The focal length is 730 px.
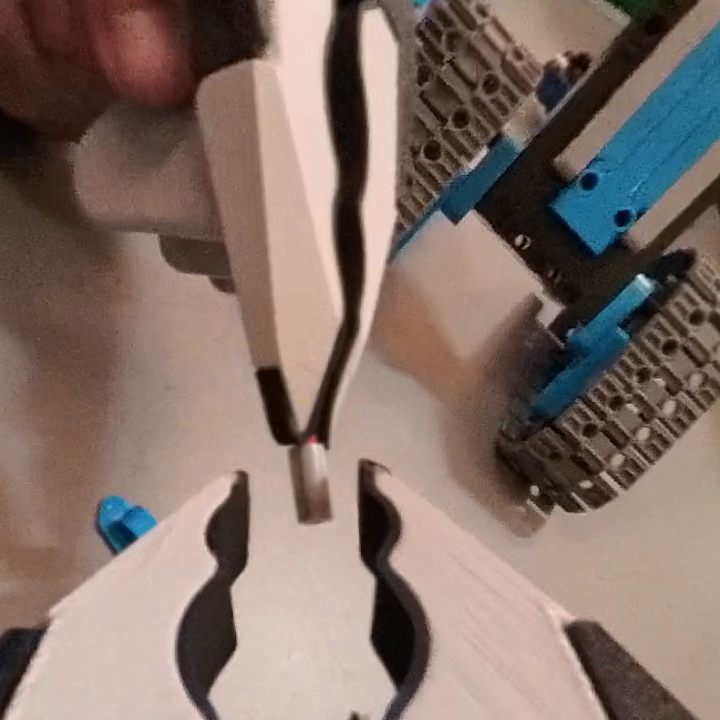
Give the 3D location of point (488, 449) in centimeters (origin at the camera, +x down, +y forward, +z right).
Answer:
(3.8, 28.9, 4.9)

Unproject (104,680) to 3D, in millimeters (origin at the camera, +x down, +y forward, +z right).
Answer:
(37, 77, -30)

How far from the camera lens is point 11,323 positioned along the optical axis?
0.655ft

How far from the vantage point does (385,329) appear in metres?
0.29

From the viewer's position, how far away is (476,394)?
0.994ft

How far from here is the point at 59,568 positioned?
16.8 cm

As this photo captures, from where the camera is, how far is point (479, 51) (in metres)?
0.25

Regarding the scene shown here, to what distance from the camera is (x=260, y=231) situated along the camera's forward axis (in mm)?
142

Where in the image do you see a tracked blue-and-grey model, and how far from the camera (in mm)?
[652, 210], 259 mm

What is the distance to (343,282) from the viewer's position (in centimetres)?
16.7

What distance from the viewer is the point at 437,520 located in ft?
0.38
